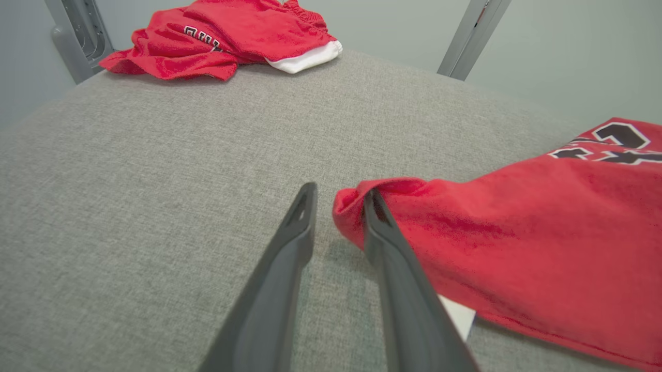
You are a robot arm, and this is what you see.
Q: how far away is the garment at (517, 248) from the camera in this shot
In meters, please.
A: It's 0.12 m away.
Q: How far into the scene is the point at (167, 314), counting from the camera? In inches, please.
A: Roughly 4 in from the viewpoint.
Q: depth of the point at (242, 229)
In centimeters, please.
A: I'd say 13 cm.
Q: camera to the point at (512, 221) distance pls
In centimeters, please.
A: Roughly 12 cm from the viewpoint.
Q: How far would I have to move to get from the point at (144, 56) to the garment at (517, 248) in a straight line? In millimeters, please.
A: It's about 313 mm.
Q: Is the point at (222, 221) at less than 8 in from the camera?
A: Yep.
